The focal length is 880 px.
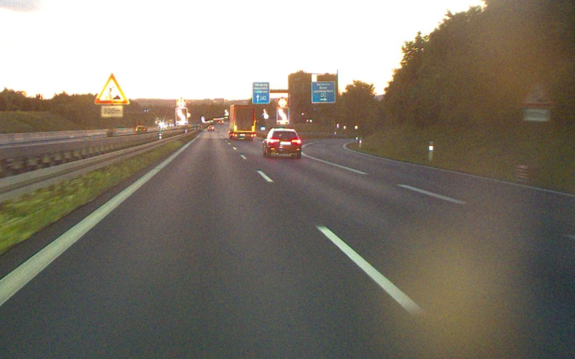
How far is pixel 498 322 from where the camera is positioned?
23.5ft

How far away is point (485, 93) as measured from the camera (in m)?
48.6

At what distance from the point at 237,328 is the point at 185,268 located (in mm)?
2694

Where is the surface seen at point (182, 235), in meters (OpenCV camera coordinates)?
(-1.47, 0.75, 12.31)

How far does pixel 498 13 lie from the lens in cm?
4587

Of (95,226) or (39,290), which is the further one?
(95,226)

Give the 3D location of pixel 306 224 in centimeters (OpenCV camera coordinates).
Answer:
(29, 67, 1390)

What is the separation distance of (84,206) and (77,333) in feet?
35.2

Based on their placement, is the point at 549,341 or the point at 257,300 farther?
the point at 257,300

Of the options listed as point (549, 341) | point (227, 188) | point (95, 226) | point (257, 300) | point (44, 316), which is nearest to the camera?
point (549, 341)

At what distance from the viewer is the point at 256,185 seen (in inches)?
915

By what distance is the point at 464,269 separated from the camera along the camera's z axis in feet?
31.8

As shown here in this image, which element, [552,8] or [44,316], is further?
[552,8]

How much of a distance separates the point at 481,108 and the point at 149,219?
3694 centimetres

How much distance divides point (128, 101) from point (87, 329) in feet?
77.4

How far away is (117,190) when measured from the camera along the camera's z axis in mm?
20570

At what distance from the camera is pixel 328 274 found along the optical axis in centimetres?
925

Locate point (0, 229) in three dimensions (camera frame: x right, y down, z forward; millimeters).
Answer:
(-3644, 608, 11025)

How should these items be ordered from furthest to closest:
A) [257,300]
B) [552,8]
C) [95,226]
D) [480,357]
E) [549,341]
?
[552,8] > [95,226] > [257,300] > [549,341] > [480,357]

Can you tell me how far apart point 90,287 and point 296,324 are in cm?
232

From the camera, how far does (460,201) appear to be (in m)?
19.3

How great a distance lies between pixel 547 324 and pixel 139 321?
10.6ft

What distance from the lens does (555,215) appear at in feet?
53.6
